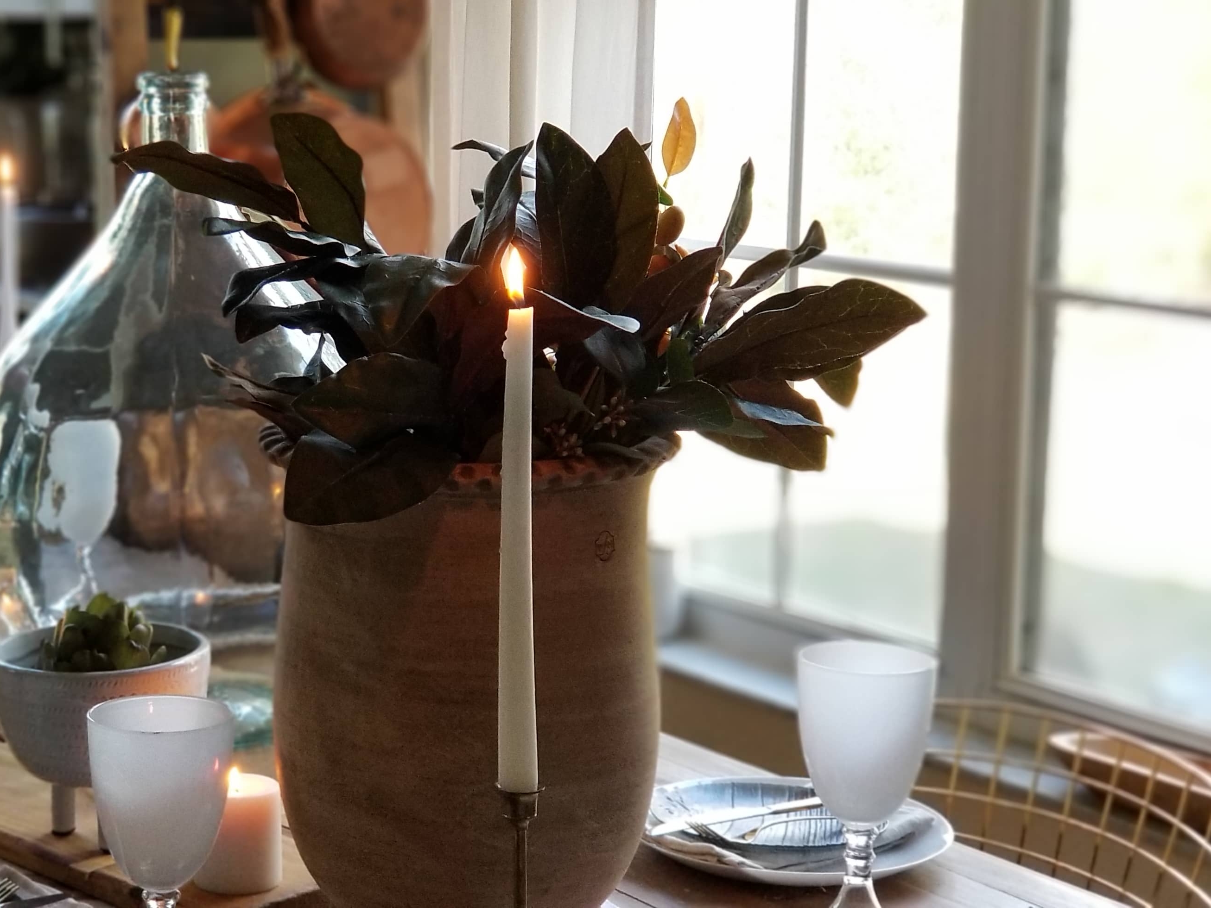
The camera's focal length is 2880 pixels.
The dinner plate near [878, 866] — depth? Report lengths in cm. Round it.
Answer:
217
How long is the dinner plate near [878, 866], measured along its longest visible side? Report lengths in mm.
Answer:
224
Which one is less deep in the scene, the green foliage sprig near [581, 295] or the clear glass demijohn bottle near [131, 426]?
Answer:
green foliage sprig
